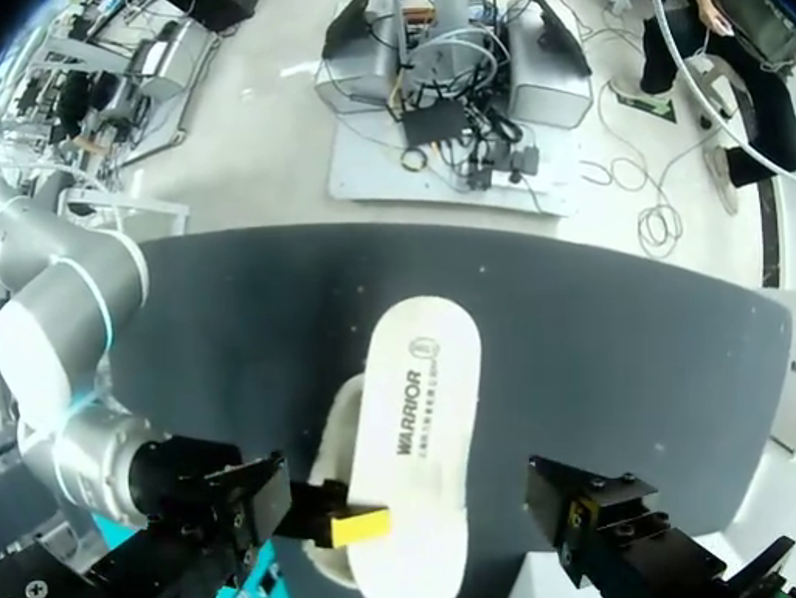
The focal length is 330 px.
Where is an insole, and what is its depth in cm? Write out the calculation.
Position in the image: (421, 435)
Endpoints: (352, 454), (467, 463)
Size in the image = sqrt((467 - 352)^2 + (463 - 454)^2) = 115 px
Physical size: about 6.9 cm
Depth = focal length * physical size / size in the image = 330 * 6.9 / 115 = 19.8 cm
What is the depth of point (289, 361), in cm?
36.6
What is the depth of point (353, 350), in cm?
34.7
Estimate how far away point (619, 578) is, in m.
0.044
